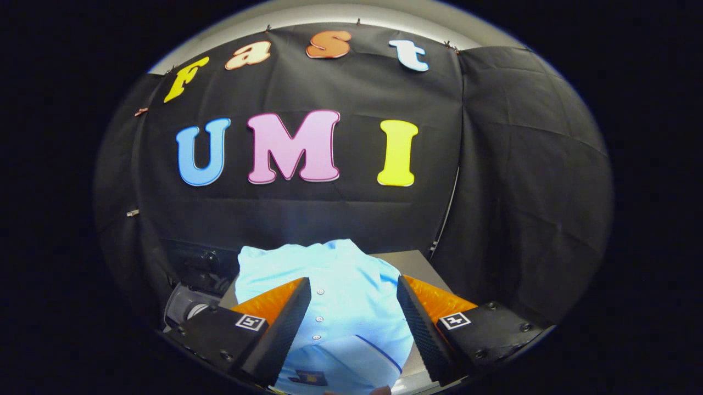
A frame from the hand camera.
Measured from the camera, the spot at column 340, row 227 is 74.7 centimetres away.
Between the spot at column 470, row 242 and the spot at column 396, row 88, the distance is 88.2 centimetres.
Along the camera's viewing axis, the spot at column 358, row 203 is 73.1 centimetres out.
